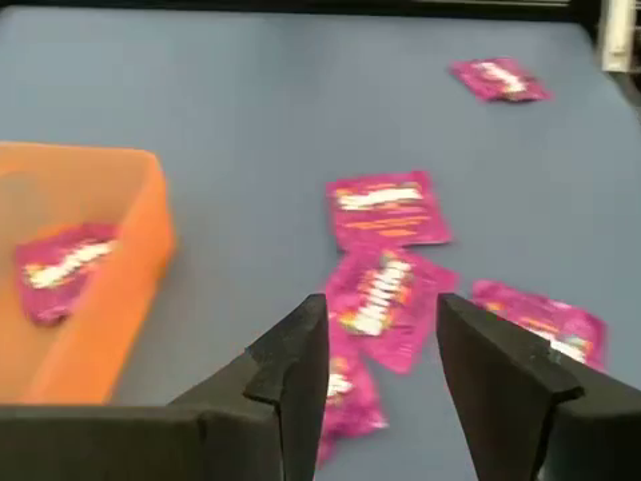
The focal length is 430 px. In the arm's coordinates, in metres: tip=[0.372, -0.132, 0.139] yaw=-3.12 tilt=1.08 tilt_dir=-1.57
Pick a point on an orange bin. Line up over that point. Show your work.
Orange bin: pixel (23, 191)
Going straight down, the gripper lands at: (350, 472)
Error right in the image: about -0.225 m
Error up in the image: about 0.165 m
Image right, in the arm's axes = (cos(yaw), sin(yaw)) = (cos(-3.12), sin(-3.12)) = (-1.000, -0.022)
Image up, in the arm's axes = (-sin(yaw), cos(yaw)) = (0.022, -1.000)
Move = error right * image right + error up * image up = -0.225 * (-1.000, -0.022) + 0.165 * (0.022, -1.000) = (0.229, -0.160) m
Target = tip + move = (0.372, -0.132) + (0.229, -0.160) = (0.601, -0.292) m
Length of the move = sqrt(0.229^2 + (-0.160)^2) = 0.279 m
Lined up to begin with (within 0.02 m)? 0.279 >= 0.02, so no
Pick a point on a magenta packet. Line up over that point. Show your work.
Magenta packet: pixel (385, 207)
Going straight down, the gripper lands at: (350, 472)
Error right in the image: about 0.027 m
Error up in the image: about 0.177 m
Image right, in the arm's axes = (cos(yaw), sin(yaw)) = (cos(-3.12), sin(-3.12)) = (-1.000, -0.022)
Image up, in the arm's axes = (-sin(yaw), cos(yaw)) = (0.022, -1.000)
Move = error right * image right + error up * image up = 0.027 * (-1.000, -0.022) + 0.177 * (0.022, -1.000) = (-0.023, -0.178) m
Target = tip + move = (0.372, -0.132) + (-0.023, -0.178) = (0.349, -0.310) m
Length of the move = sqrt((-0.023)^2 + (-0.178)^2) = 0.179 m
Lined up to begin with (within 0.02 m)? 0.179 >= 0.02, so no
